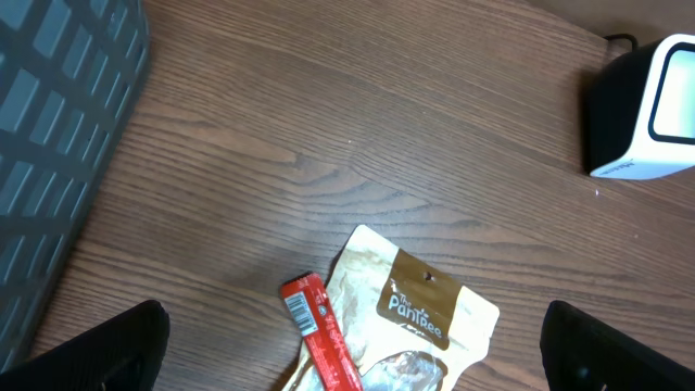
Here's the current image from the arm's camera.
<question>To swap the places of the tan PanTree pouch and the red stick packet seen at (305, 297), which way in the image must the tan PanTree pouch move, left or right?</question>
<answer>Left.</answer>
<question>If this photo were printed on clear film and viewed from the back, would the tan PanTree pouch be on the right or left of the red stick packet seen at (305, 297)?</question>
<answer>Left.</answer>
